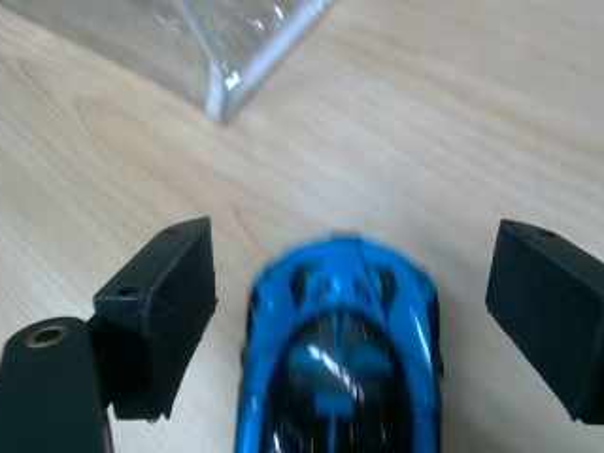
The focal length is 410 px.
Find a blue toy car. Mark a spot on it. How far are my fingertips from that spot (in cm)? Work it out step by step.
Where the fingertips would meet: pixel (343, 250), depth ≈ 11.2 cm
Blue toy car: pixel (342, 361), depth ≈ 13.3 cm
Forward = object depth − fingertip depth = 13.3 − 11.2 = 2.1 cm
Right of the fingertips ≈ 0.1 cm
Down from the fingertips ≈ 3.7 cm
Total distance = √(forward² + right² + down²) = √(2.1² + 0.1² + 3.7²) = 4.3 cm
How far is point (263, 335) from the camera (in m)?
0.14
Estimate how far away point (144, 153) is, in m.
0.21
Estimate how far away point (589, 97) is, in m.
0.20
